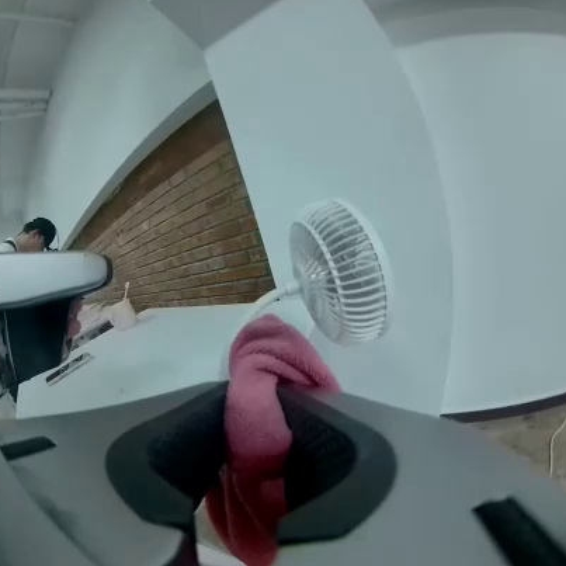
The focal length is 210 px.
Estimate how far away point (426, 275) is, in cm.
35.5
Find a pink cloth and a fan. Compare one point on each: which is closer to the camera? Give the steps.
Pink cloth: pixel (267, 358), depth ≈ 9.9 cm
Fan: pixel (343, 271), depth ≈ 15.1 cm
Compare the depths: 9.9 < 15.1
Closer to the camera: pink cloth
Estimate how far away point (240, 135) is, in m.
0.454
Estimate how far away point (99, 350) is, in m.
0.544
